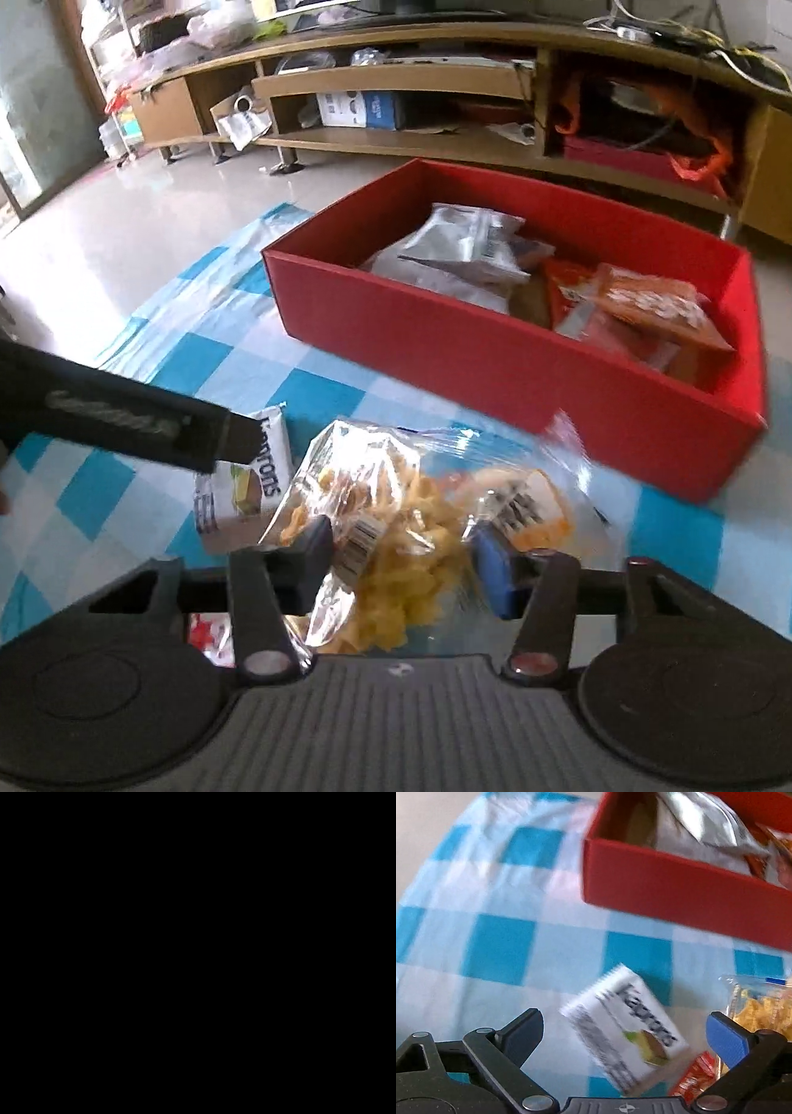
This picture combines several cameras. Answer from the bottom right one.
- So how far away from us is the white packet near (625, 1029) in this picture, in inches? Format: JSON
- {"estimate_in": 7.4}
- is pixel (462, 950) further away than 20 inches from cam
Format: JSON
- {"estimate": false}
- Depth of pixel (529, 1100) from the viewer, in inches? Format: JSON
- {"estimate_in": 2.5}
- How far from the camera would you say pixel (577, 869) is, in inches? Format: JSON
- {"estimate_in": 10.4}
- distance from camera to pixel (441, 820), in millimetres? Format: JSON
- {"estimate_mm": 672}
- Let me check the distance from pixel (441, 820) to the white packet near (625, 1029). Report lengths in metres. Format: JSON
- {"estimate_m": 0.771}
